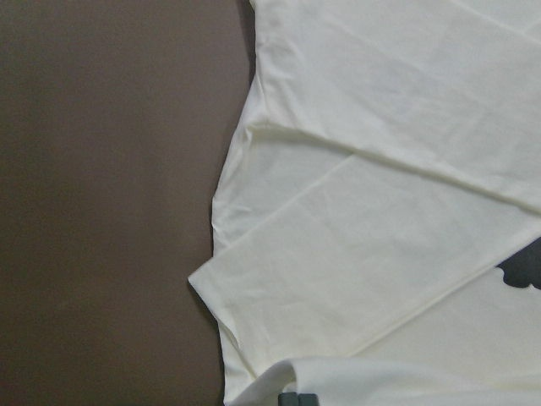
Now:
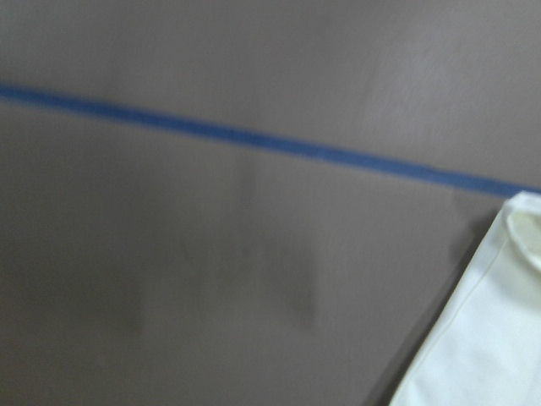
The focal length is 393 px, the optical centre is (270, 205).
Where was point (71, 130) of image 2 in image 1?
out of view
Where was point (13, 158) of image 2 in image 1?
out of view
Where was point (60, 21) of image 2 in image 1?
out of view
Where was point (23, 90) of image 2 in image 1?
out of view
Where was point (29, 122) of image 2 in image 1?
out of view
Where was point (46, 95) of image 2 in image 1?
out of view
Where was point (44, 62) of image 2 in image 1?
out of view
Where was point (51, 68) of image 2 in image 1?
out of view
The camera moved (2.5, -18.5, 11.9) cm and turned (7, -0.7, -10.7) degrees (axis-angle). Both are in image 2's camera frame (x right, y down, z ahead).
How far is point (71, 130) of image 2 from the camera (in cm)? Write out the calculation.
Same point in image 1: out of view, so can't triangulate
Estimated depth ≈ 22.1 cm
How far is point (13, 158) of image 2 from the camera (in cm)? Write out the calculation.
Same point in image 1: out of view, so can't triangulate
Estimated depth ≈ 21.6 cm
